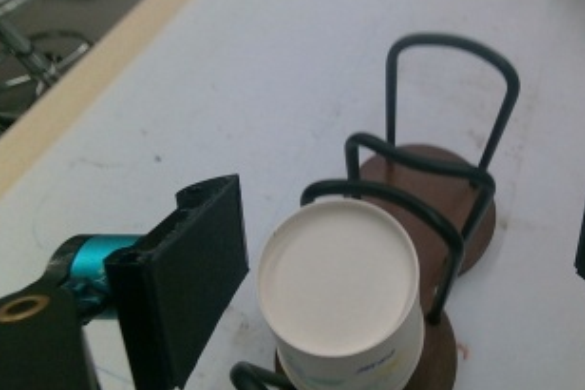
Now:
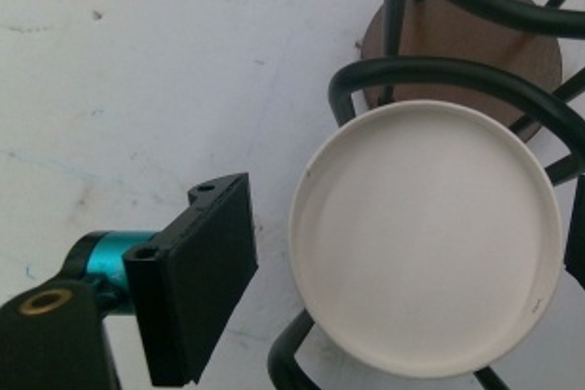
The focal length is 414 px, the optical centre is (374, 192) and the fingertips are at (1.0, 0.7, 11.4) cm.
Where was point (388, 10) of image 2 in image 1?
[348, 159]
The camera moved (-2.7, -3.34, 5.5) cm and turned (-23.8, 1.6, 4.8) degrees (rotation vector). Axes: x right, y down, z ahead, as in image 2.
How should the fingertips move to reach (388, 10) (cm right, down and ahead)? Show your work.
In image 1: (348, 159)
Lens distortion: small
With the camera's turn undone = (348, 159) rotated by (23.8, -1.6, -4.8) degrees = (321, -28)
Parallax in x = 321 − 388 = -67 px
Pixels from centre = 321 − 374 = -53 px
Depth = (focal length × move right − pixels from centre × move ahead) ÷ parallax = (414 × (-2.7) − (-53) × 5.5) ÷ (-67) = (-1117.8 − (-291.5)) ÷ (-67) = -826.3 ÷ (-67) = 12.3 cm
Right of the camera = (x − centre x) × depth ÷ focal length = (388 − 374) × 12.3 ÷ 414 = 0.4 cm
Down from the camera = (y − centre y) × depth ÷ focal length = (10 − 192) × 12.3 ÷ 414 = -5.4 cm
From the fingertips = (right, down, depth) − fingertips = (0.4, -5.4, 12.3) − (1.0, 0.7, 11.4) = (-0.6, -6.1, 0.9) cm
Would the fingertips close on that exact spot? no
